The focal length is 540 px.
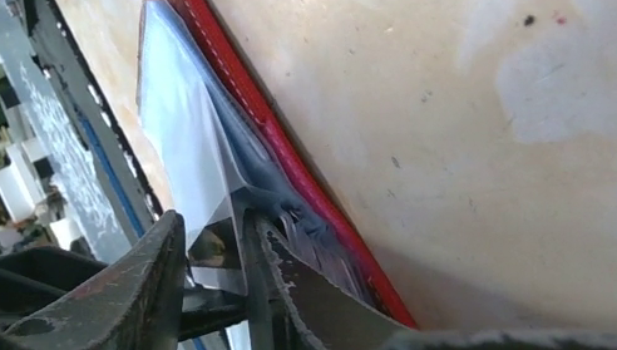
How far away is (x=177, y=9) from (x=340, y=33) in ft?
0.198

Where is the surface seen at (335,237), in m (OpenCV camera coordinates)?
(0.006, 0.014, 0.127)

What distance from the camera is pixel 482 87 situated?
79 mm

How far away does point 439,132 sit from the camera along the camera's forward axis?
90 millimetres

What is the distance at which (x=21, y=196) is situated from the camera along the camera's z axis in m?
0.980

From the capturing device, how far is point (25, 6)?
0.330m

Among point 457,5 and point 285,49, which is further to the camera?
point 285,49

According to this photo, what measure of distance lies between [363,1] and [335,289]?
0.158 feet

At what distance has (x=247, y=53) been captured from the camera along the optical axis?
129 mm

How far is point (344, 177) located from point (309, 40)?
31 millimetres

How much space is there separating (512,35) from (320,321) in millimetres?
46

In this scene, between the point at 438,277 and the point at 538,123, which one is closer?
the point at 538,123

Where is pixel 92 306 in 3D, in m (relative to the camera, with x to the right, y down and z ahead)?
(-0.032, 0.020, 0.079)

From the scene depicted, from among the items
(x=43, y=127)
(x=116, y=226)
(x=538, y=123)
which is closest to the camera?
(x=538, y=123)

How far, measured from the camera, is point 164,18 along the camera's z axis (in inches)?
5.33

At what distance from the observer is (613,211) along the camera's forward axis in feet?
0.236

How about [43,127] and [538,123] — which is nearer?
[538,123]

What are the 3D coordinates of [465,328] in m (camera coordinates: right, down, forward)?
(0.029, 0.029, 0.109)

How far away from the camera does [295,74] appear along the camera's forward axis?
117mm

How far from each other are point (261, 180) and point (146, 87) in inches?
2.54

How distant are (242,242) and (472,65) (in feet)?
0.250

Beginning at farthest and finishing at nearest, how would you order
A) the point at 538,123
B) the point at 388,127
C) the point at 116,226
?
the point at 116,226, the point at 388,127, the point at 538,123

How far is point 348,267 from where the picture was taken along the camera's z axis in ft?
0.415
